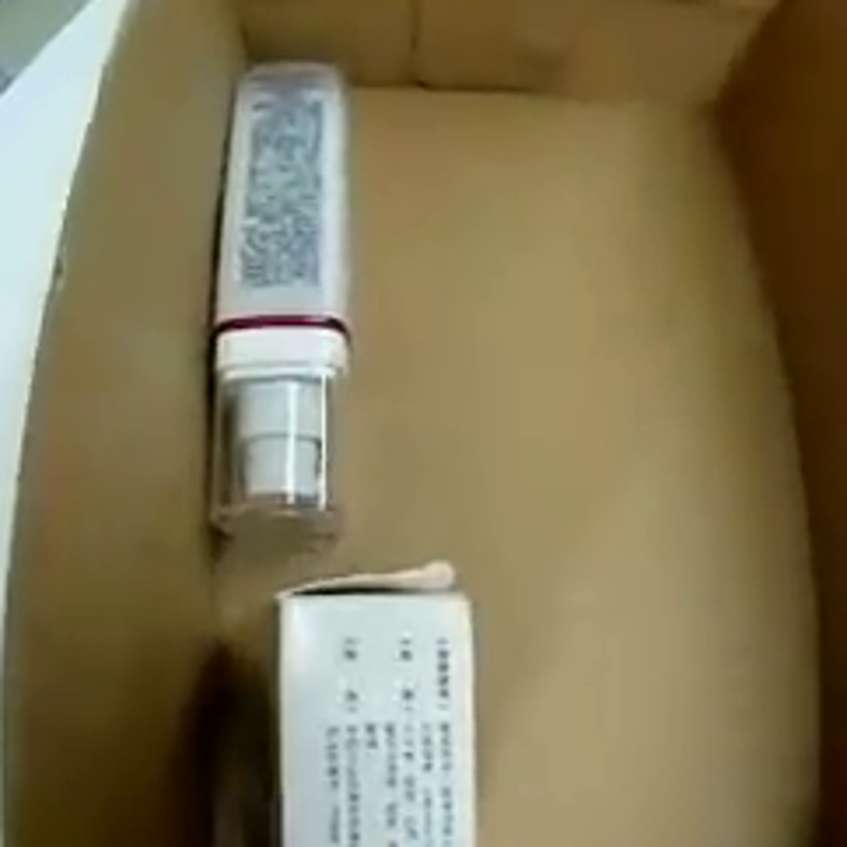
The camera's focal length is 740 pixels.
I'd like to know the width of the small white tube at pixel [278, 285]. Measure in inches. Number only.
1.0
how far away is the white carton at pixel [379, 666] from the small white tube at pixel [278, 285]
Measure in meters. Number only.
0.089
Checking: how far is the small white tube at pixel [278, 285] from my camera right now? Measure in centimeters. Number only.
14.7
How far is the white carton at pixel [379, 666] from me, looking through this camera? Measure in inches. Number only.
3.6
